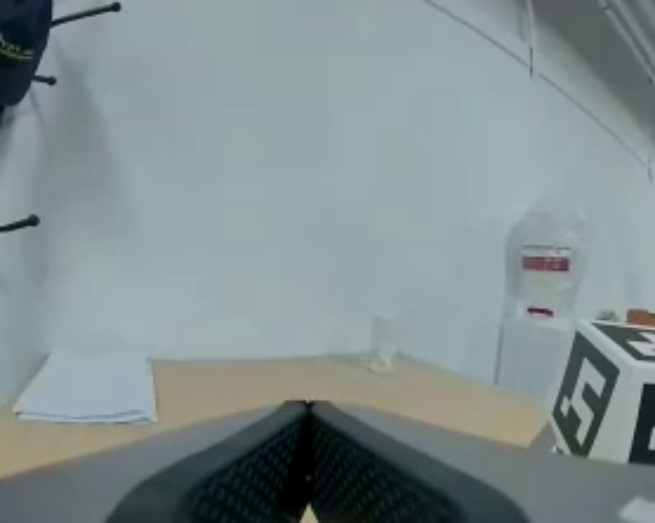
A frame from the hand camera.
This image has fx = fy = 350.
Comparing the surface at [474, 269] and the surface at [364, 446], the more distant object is the surface at [474, 269].
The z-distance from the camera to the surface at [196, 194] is 0.820 m.
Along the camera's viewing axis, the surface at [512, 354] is 1.374 m out.
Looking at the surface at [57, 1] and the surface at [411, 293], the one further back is the surface at [411, 293].
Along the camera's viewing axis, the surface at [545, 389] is 1.238 m out.
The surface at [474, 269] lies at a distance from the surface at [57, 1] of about 1.582 m.
